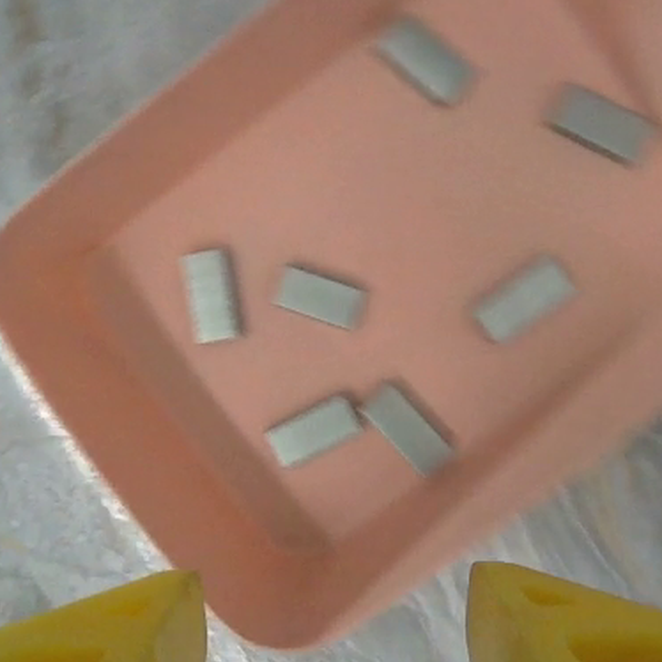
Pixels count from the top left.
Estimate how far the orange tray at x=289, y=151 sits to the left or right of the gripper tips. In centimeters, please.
1.2 cm to the left
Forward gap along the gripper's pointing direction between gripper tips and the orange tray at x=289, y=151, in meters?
0.139 m
